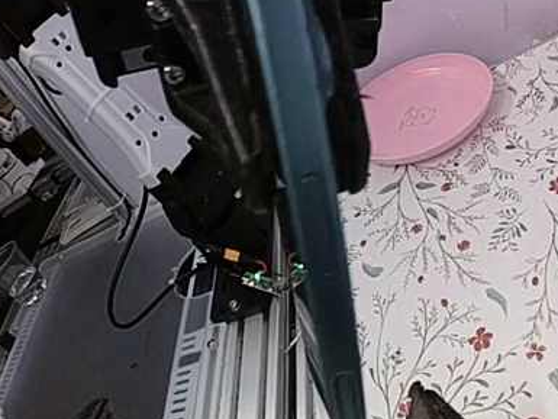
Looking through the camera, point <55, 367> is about 61 cm away.
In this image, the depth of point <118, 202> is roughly 80 cm.
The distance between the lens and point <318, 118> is 7 cm.
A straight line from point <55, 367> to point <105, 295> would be 13 cm long.
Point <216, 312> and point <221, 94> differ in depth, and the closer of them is point <221, 94>.
